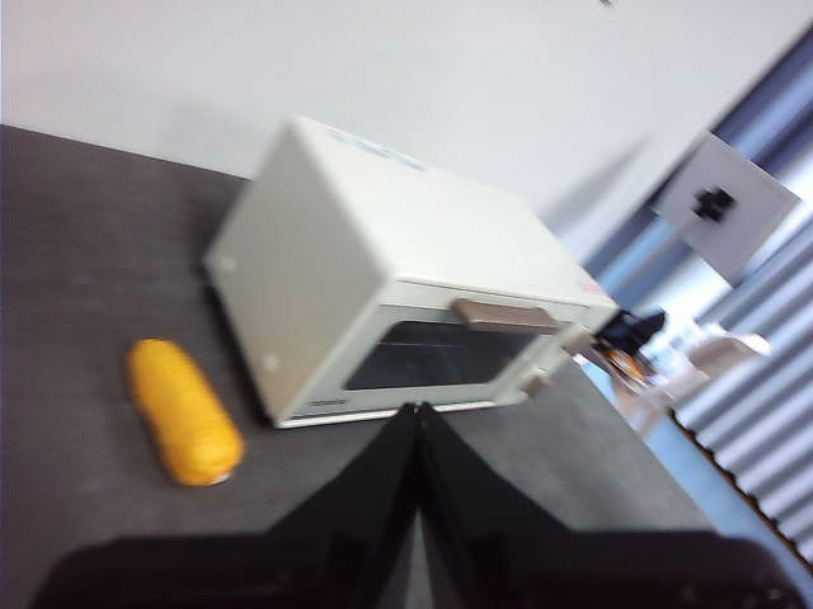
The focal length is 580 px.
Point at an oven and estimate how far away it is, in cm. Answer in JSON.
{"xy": [382, 292], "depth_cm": 40.8}
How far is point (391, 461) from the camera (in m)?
0.10
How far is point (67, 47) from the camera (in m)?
0.57
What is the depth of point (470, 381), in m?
0.62
